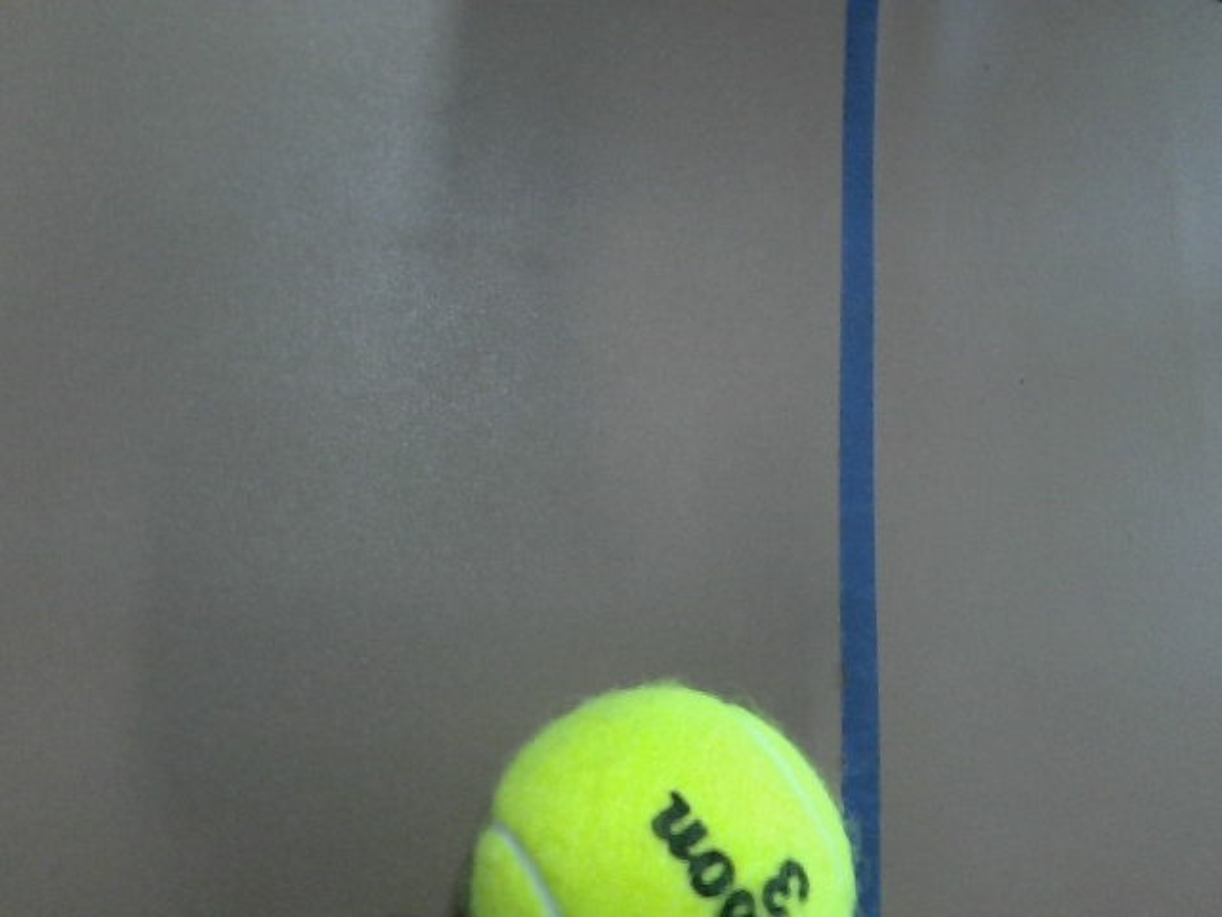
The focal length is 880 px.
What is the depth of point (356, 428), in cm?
20.1
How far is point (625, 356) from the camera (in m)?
0.223
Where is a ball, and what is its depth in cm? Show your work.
Position in the image: (659, 803)
Endpoints: (493, 800), (831, 800)
Size in pixels = 831 - 493 = 338 px
Real size ~ 5.7 cm
Distance from the camera = focal length * real size / size in pixels = 880 * 5.7 / 338 = 14.8 cm
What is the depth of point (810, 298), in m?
0.242
